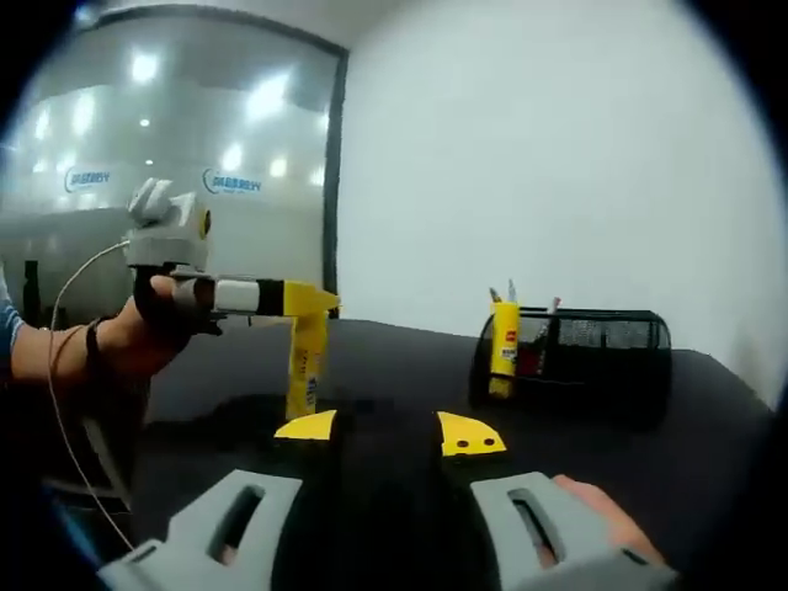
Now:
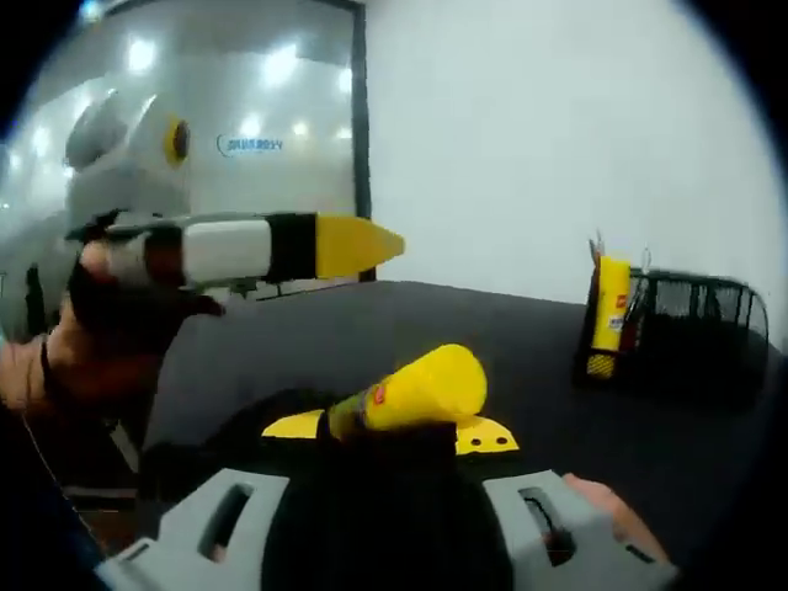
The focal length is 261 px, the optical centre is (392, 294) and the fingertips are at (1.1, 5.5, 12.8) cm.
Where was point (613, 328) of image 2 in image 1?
[505, 356]
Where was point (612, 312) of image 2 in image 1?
[503, 344]
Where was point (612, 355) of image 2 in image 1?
[507, 379]
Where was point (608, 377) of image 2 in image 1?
[506, 397]
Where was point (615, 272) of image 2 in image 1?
[505, 312]
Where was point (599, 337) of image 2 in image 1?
[494, 364]
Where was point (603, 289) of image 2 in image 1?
[496, 326]
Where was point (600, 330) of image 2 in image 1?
[494, 359]
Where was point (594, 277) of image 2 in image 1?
[492, 316]
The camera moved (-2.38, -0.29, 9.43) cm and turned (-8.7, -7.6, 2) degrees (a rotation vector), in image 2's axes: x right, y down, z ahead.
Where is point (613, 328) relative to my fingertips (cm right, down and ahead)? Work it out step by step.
In image 1: (505, 356)
Lens distortion: too large to triangulate
Depth by eye ≈ 15.9 cm
Right of the camera ≈ 18.6 cm
Down from the camera ≈ 2.8 cm
Offset = (right, down, depth) - fingertips = (18.6, 2.8, 15.9) - (1.1, 5.5, 12.8) = (17.5, -2.7, 3.1) cm
Between the fingers? no
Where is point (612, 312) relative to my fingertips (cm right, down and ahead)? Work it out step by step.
In image 1: (503, 344)
Lens distortion: too large to triangulate
Depth by eye ≈ 15.9 cm
Right of the camera ≈ 18.3 cm
Down from the camera ≈ 1.4 cm
Offset = (right, down, depth) - fingertips = (18.3, 1.4, 15.9) - (1.1, 5.5, 12.8) = (17.2, -4.1, 3.1) cm
Between the fingers? no
